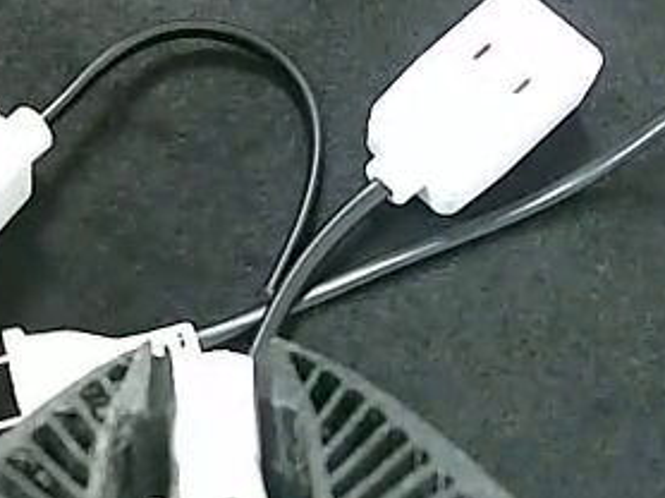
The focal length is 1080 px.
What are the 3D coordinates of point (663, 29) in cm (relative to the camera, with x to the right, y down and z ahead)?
(8.2, -5.4, 27.2)

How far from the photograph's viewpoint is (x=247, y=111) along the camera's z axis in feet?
0.82

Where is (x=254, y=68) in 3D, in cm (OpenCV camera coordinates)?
(-1.8, -4.3, 25.5)

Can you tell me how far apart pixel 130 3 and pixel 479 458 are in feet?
0.43

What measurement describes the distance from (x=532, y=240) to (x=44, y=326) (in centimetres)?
10.8

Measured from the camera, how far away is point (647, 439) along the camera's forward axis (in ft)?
0.76

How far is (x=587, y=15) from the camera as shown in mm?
271

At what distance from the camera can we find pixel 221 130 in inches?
9.73

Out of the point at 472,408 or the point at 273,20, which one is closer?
the point at 472,408

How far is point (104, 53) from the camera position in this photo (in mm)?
249

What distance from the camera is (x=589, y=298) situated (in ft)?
0.79

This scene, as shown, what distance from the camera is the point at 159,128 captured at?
246 mm

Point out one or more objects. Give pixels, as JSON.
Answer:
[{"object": "plug", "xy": [96, 362]}]

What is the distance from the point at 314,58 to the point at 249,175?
0.04 metres

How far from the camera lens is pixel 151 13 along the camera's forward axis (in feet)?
0.84

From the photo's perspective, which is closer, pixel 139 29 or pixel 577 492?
pixel 577 492
